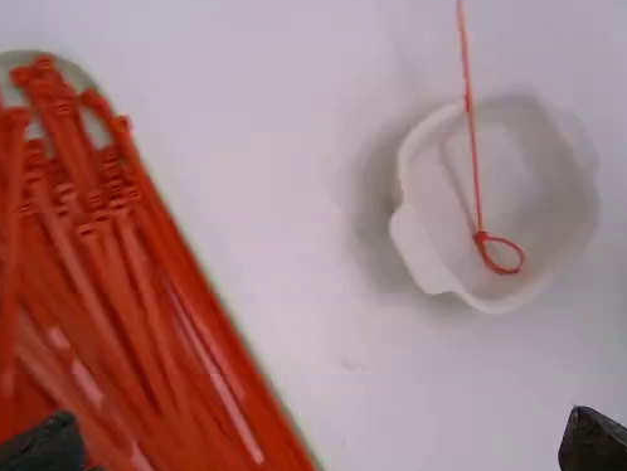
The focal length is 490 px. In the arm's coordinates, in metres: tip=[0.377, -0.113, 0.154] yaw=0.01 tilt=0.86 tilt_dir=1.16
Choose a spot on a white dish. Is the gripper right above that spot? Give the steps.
White dish: pixel (424, 261)
Spot straight below the gripper: (177, 423)
Offset right in the picture ≈ 0.139 m
Offset up in the picture ≈ 0.094 m
Picture right, in the arm's axes = (cos(yaw), sin(yaw)) = (cos(0.01), sin(0.01)) = (1.000, 0.010)
Picture up, in the arm's axes = (-sin(yaw), cos(yaw)) = (-0.010, 1.000)
Move = offset right * picture right + offset up * picture up = 0.139 * (1.000, 0.010) + 0.094 * (-0.010, 1.000) = (0.138, 0.095) m
Target = tip + move = (0.377, -0.113) + (0.138, 0.095) = (0.515, -0.018) m
Distance to move = sqrt(0.138^2 + 0.095^2) = 0.168 m
Lined up (within 0.02 m)? 0.168 >= 0.02, so no
